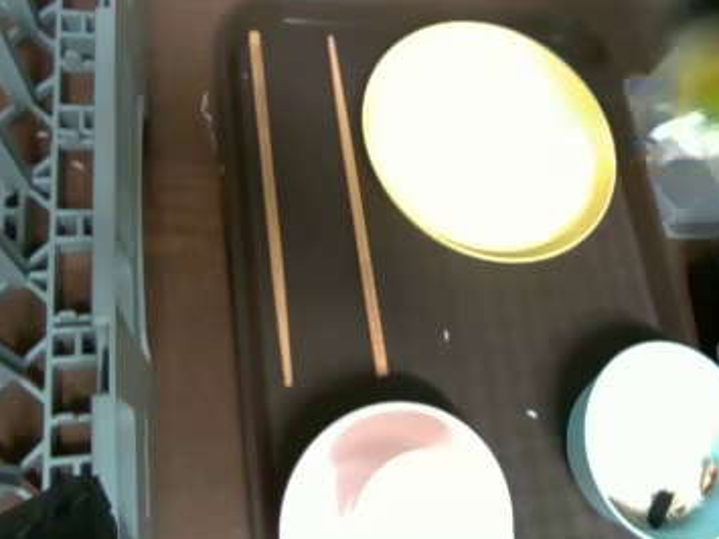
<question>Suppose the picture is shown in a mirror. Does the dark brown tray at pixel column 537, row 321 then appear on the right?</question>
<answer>No</answer>
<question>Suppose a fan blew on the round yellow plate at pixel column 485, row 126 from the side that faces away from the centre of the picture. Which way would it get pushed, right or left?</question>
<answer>Left</answer>
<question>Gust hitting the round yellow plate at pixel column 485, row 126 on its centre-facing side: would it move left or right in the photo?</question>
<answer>Right</answer>
